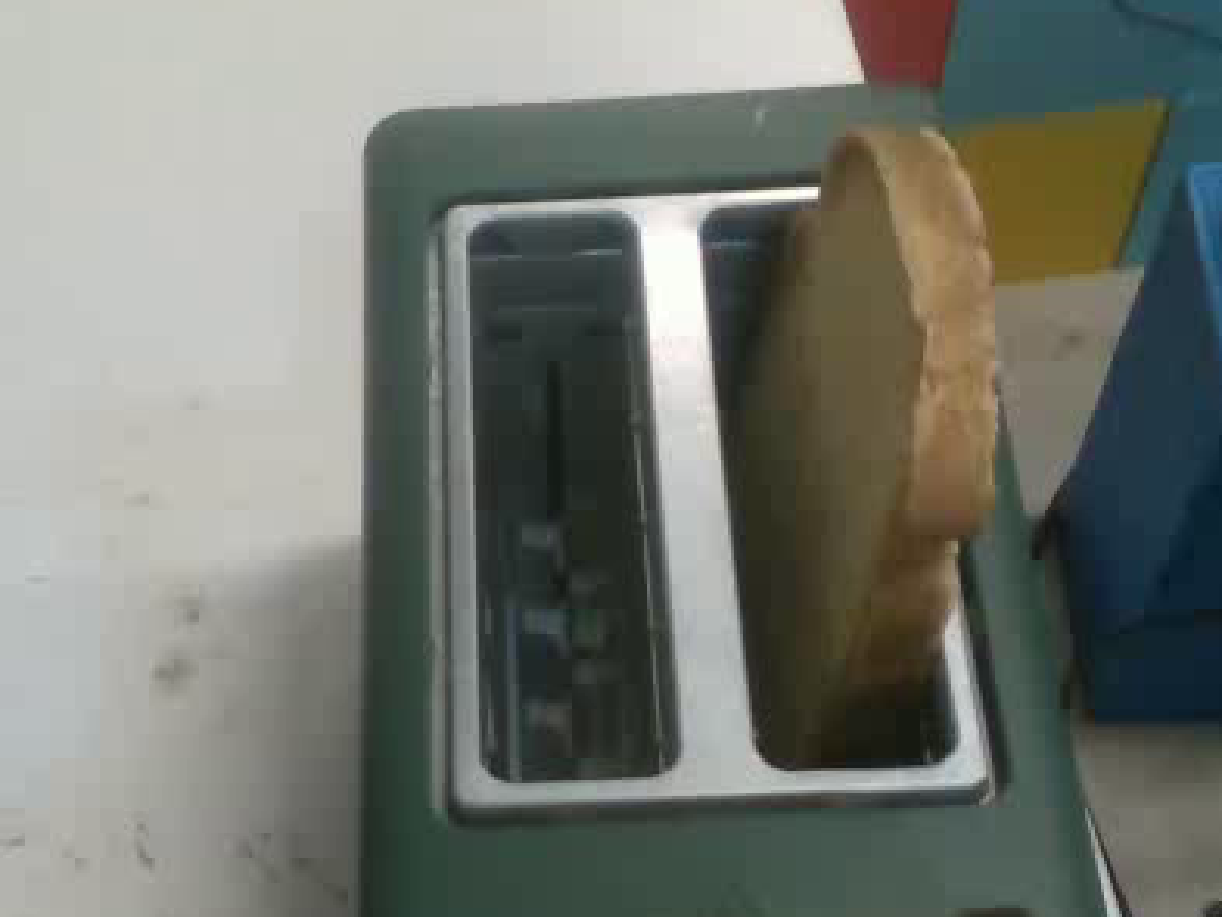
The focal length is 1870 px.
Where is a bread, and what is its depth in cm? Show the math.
Location: (872, 433)
Endpoints: (857, 702), (882, 125)
Apparent span = sqrt((882 - 857)^2 + (702 - 125)^2) = 578 px
Real span ≈ 10.3 cm
Depth = focal length * real span / apparent span = 1870 * 10.3 / 578 = 33.3 cm
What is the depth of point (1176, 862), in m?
1.162
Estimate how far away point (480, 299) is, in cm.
40.1
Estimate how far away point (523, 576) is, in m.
0.443
